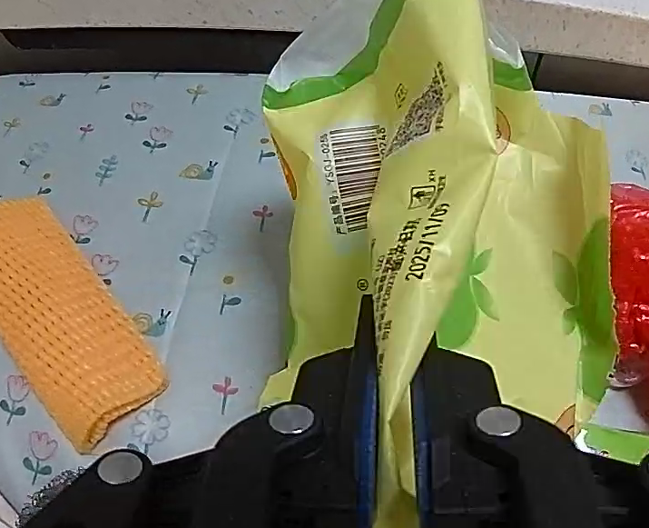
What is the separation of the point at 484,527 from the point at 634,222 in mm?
168

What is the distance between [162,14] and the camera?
1.070 feet

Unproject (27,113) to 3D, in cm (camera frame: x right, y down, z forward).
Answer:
(-20.7, -9.3, 33.5)

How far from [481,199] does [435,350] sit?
3.2 centimetres

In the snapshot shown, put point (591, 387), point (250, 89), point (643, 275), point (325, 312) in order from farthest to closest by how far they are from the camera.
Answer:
point (250, 89)
point (643, 275)
point (591, 387)
point (325, 312)

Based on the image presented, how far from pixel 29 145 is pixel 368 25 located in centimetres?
26.9

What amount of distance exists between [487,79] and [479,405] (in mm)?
72

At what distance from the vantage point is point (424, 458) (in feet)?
0.261

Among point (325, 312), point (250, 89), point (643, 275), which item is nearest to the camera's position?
point (325, 312)

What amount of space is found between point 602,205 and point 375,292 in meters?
0.081

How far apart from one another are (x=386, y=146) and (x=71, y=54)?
0.324 m

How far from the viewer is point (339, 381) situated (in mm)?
95

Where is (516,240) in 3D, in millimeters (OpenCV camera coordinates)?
(53, -6, 150)

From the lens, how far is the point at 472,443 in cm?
7.9

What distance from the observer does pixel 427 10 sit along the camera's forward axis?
0.126 metres

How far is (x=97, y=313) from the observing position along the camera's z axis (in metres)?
0.234

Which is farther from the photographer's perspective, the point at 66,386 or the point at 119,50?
the point at 119,50

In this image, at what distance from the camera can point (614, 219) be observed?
0.201 m

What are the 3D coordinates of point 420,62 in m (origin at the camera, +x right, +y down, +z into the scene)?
(0.023, -0.048, 0.126)

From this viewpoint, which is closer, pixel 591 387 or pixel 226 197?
pixel 591 387

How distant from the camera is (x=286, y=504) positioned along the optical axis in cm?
7.5

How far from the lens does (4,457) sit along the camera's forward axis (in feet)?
0.674

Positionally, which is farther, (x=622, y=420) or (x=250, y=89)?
(x=250, y=89)
